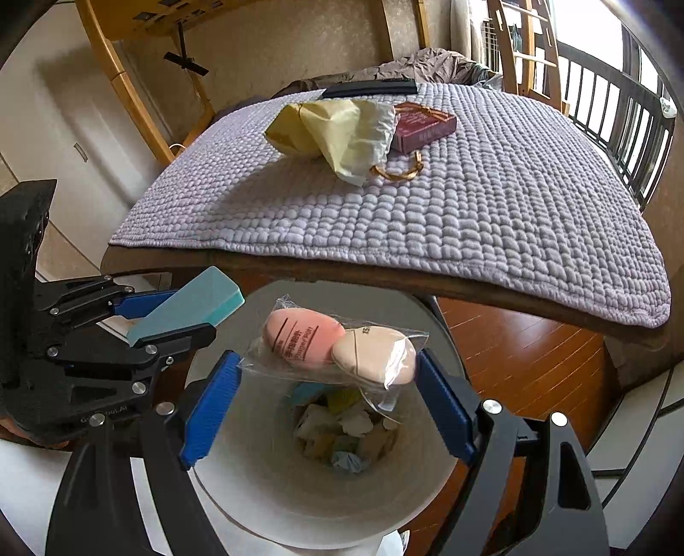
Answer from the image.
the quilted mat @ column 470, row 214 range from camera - 18.2 cm.
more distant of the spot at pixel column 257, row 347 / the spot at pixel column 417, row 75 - The spot at pixel column 417, row 75.
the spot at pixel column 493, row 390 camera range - 85.0 cm.
